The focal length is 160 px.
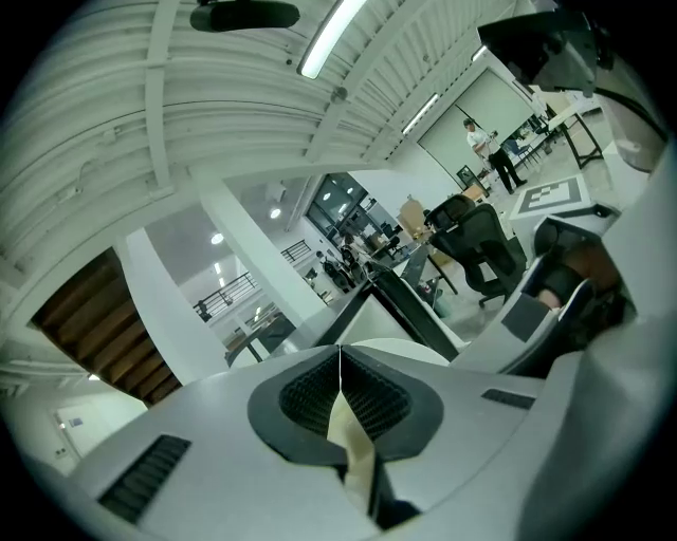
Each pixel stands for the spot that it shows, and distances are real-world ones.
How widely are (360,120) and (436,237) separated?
438.9 cm

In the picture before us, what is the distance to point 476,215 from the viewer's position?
1064 mm

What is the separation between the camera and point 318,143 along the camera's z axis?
301.0 centimetres

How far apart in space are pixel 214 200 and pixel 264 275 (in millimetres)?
1276

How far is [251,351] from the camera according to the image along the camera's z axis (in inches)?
68.12

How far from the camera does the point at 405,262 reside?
7.443 ft

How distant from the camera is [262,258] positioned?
5.212ft

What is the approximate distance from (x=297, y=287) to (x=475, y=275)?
185.5 cm

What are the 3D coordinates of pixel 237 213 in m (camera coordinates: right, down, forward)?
(-1.264, -0.667, 1.693)

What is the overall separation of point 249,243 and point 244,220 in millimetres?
352

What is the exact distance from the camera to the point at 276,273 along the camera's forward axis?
1.583m

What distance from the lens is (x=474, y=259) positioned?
1.280m

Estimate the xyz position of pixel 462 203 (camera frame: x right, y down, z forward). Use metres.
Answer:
(1.042, -0.557, 1.111)

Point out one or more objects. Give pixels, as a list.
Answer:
- plate (354, 445)

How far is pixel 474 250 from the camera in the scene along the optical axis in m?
1.233
